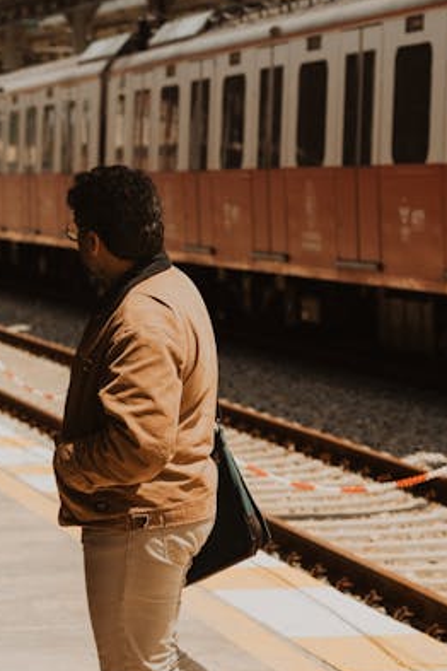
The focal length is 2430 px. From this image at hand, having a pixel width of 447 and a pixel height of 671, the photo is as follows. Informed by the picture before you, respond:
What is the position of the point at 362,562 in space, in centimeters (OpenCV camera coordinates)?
(66, 107, 1146)

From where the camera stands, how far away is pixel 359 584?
11485 millimetres

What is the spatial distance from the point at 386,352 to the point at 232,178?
7.72ft

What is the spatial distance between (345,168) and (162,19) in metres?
11.5

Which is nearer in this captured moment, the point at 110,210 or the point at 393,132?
the point at 110,210

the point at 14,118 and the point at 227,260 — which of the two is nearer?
the point at 227,260

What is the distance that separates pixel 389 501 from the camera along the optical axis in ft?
47.3

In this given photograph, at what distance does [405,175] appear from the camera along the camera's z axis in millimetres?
19653

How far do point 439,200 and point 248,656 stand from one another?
1048 cm

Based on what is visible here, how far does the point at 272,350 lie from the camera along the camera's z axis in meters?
26.3

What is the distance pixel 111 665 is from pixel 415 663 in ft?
10.9

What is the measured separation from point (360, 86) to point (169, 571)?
50.6ft

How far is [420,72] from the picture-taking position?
1935cm

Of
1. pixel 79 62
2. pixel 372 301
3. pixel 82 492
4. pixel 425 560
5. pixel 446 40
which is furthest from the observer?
pixel 79 62

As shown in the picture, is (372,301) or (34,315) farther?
(34,315)

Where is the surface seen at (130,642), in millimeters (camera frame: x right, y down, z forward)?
(-219, 724, 5721)

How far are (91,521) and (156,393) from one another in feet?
1.19

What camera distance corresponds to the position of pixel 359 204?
2088 cm

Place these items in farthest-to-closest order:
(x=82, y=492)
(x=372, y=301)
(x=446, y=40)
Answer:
(x=372, y=301) → (x=446, y=40) → (x=82, y=492)

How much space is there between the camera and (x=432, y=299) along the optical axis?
21852mm

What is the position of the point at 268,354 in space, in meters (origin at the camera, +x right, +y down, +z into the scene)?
(0.48, 0.20, 25.89)

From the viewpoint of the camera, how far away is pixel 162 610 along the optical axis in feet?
18.8

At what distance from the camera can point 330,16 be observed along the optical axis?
21713mm
